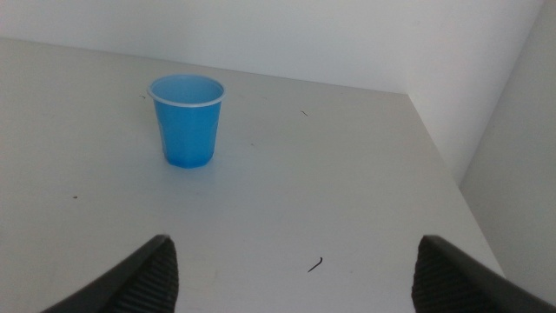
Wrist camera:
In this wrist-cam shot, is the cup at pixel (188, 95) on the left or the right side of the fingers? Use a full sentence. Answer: For alignment with the cup at pixel (188, 95), the direction of travel is left.
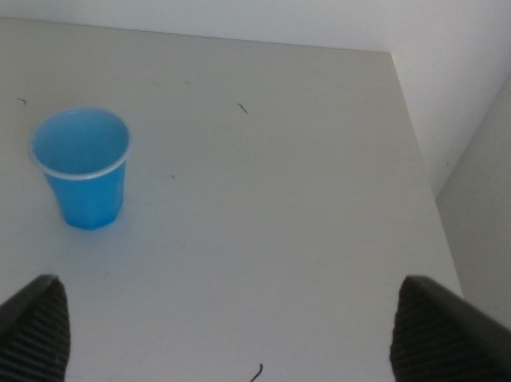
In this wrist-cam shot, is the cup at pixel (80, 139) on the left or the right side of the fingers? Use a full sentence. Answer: For alignment with the cup at pixel (80, 139), the direction of travel is left.
